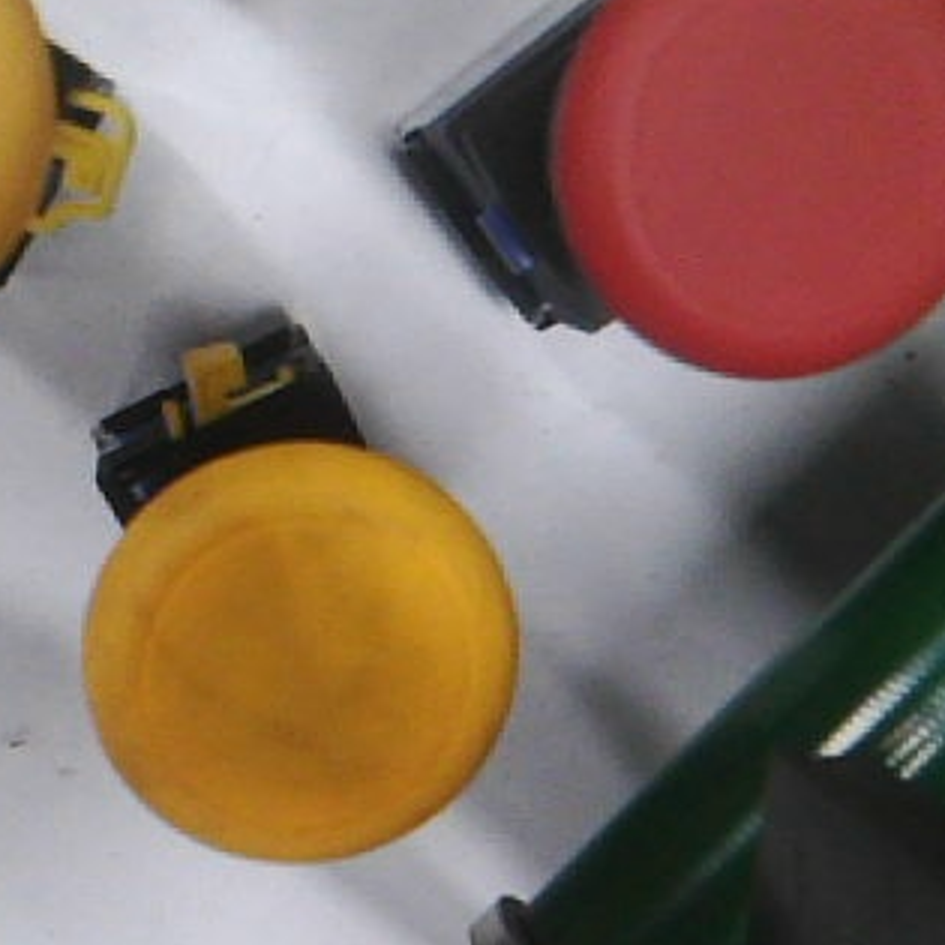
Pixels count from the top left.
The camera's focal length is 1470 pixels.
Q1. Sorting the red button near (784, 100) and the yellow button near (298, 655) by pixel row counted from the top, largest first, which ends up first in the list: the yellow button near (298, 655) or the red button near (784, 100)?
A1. The yellow button.

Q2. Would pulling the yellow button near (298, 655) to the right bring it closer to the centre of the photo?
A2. Yes.

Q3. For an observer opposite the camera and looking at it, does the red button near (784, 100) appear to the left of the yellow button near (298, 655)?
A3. Yes.

